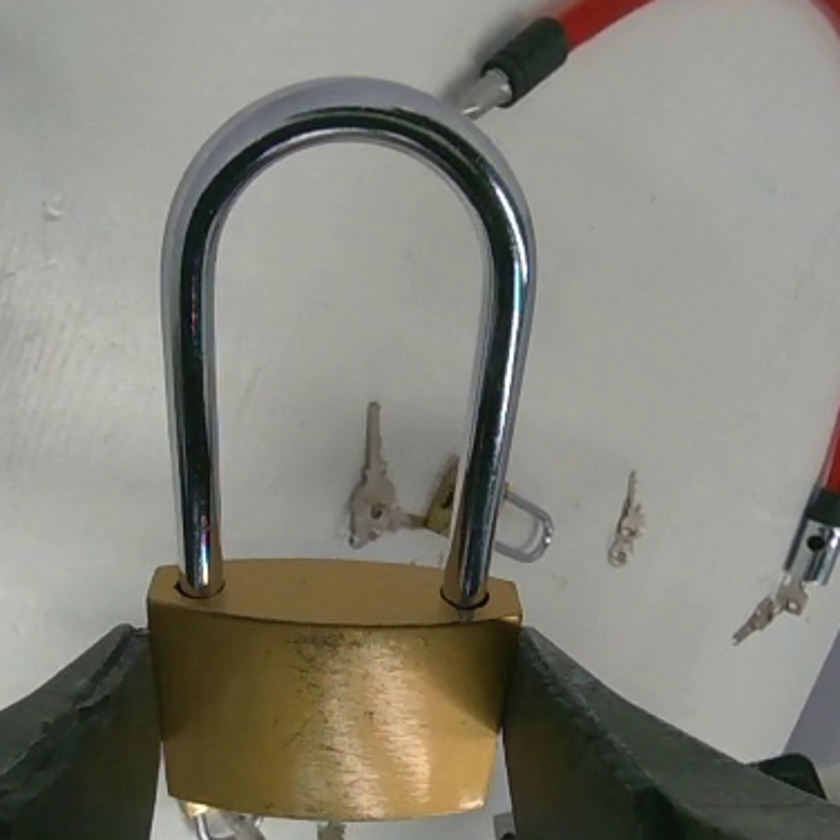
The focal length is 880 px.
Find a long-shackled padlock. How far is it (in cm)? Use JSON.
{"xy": [331, 689], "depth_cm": 13.3}
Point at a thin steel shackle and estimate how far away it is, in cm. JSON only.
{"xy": [347, 108], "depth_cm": 9.4}
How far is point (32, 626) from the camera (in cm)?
25.0
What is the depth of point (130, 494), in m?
0.254
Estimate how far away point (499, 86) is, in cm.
26.9
